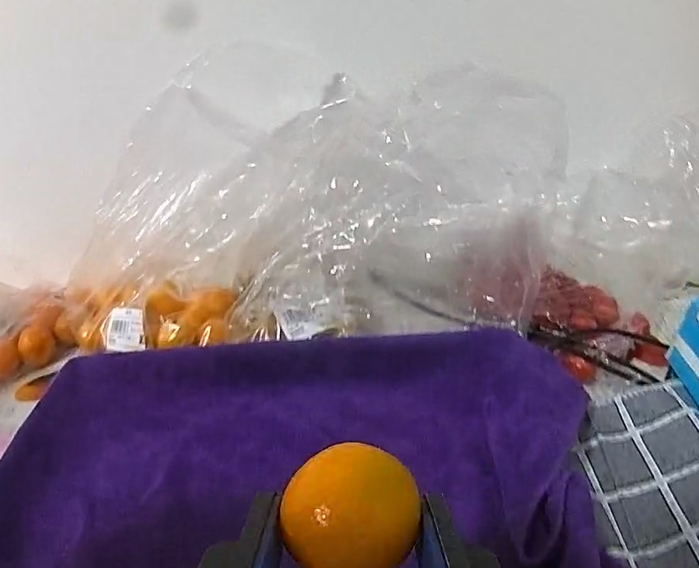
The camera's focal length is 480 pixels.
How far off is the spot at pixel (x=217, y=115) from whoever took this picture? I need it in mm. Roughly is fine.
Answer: 316
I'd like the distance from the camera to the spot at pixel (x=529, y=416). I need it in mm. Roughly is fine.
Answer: 238
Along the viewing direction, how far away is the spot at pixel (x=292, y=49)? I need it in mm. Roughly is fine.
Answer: 382
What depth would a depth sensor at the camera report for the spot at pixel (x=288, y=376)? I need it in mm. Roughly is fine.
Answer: 310
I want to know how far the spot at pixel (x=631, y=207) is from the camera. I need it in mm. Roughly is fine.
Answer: 351
